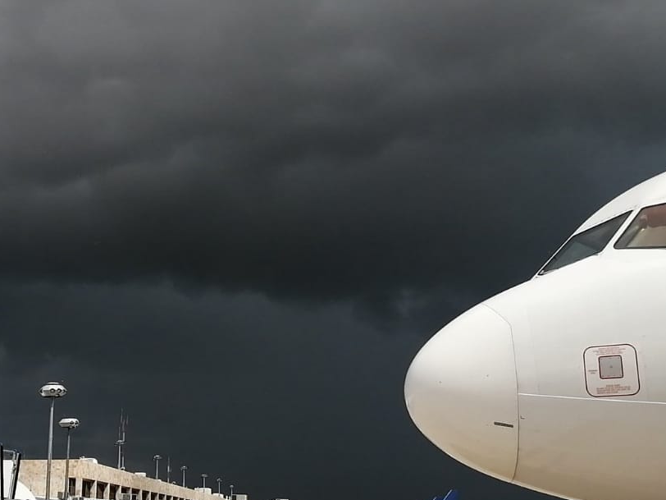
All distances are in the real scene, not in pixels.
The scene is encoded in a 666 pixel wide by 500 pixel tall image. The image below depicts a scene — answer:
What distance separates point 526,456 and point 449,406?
569 millimetres

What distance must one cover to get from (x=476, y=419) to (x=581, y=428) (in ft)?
2.12

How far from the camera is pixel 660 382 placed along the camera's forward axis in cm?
659

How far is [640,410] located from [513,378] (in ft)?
2.57

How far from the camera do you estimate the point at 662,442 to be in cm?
659

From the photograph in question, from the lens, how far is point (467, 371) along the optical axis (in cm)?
668

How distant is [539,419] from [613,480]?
0.64m

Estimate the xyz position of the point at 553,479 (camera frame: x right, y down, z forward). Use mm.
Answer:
(1426, 1497, 6824)

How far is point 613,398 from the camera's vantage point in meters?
6.57

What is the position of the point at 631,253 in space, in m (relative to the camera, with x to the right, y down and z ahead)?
(2.08, 0.01, 7.24)

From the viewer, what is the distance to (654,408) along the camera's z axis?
6.56 metres

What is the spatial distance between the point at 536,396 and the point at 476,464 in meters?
0.74

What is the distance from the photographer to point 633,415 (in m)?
6.55

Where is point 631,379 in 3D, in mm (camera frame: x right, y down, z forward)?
(1873, 809, 6590)

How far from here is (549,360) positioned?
262 inches

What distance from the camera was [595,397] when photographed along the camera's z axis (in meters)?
6.58

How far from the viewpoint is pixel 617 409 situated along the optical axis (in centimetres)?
657

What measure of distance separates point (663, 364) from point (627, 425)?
18.0 inches
